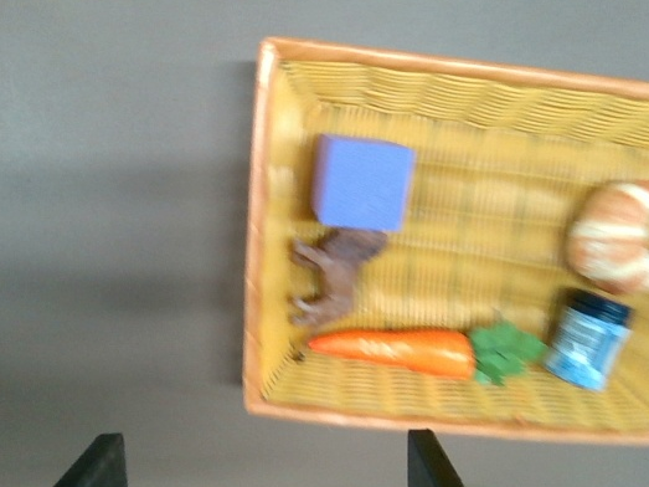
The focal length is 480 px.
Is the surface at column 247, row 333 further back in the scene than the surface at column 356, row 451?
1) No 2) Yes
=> 1
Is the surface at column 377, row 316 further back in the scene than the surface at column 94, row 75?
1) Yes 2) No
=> 1
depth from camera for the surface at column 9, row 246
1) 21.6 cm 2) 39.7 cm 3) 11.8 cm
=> 2
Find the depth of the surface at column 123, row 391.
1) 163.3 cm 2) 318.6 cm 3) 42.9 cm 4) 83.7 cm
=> 3
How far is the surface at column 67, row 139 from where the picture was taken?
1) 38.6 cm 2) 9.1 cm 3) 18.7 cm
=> 1
